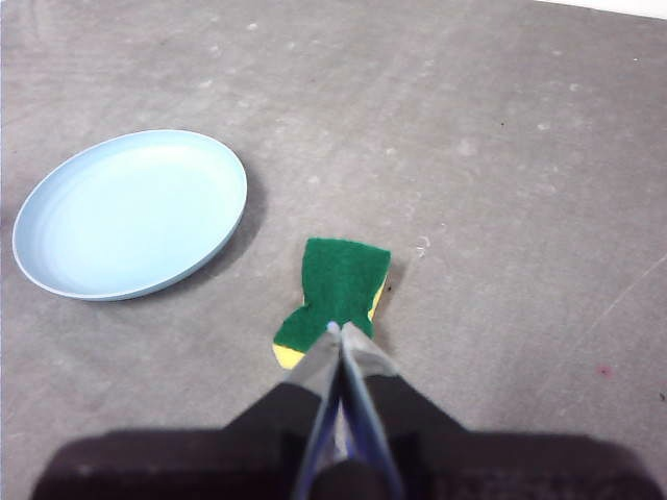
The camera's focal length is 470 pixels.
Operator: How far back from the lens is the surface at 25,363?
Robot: ~35.5 centimetres
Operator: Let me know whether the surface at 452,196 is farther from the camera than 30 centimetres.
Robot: yep
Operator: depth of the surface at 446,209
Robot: ~42.5 centimetres
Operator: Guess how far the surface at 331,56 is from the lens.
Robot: ~59.9 centimetres
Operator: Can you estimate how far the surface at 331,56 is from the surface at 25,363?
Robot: ~46.8 centimetres
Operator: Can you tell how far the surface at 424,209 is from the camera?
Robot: ~42.8 centimetres
